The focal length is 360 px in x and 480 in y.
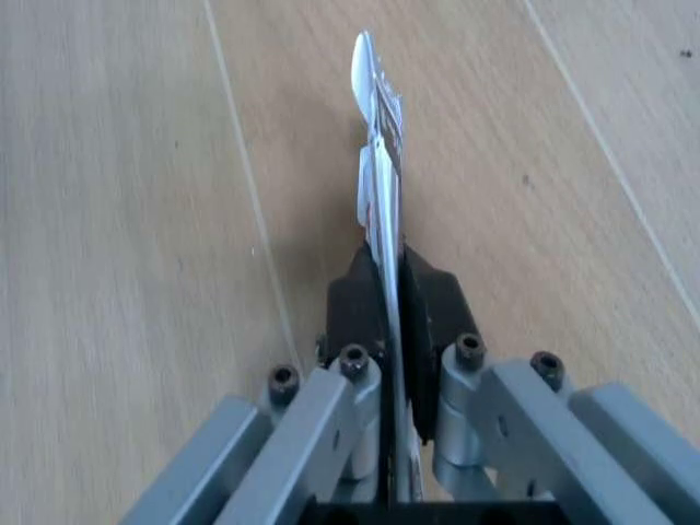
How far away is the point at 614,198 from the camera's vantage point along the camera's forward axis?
0.149 meters

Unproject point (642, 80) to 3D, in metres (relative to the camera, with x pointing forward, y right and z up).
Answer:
(0.161, 0.139, 0.065)

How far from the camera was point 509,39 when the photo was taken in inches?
6.59

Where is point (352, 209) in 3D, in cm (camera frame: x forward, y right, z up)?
(14.9, 0.3, 1.8)

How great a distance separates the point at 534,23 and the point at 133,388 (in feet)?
0.712

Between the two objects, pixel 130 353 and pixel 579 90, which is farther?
pixel 579 90

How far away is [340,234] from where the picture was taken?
146 mm

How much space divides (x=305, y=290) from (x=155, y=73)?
0.358 ft

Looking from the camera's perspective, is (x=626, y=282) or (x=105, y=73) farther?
(x=105, y=73)

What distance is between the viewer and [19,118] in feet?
0.531

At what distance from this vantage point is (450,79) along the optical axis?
0.163 metres

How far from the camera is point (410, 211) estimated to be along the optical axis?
14.8cm

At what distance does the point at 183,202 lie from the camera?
15.1 centimetres

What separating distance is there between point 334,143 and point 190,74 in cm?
7.4

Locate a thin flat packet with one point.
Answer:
(375, 164)

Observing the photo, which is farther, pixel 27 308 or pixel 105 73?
pixel 105 73

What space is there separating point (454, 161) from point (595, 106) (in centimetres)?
7.0

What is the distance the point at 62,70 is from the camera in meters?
0.167
